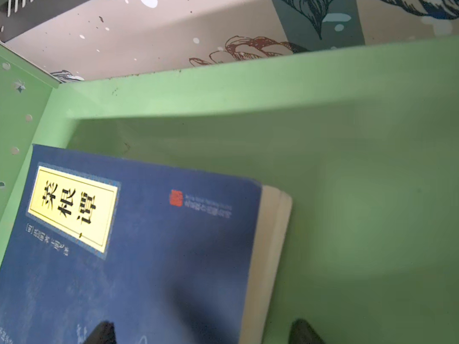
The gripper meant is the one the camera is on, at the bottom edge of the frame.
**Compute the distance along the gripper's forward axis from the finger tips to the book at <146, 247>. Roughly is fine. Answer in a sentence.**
The forward offset of the book at <146, 247> from the gripper's fingertips along the gripper's axis is 0.03 m.

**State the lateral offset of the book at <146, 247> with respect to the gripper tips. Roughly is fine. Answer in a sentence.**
Measured left/right from the fingertips, the book at <146, 247> sits 0.02 m to the left.

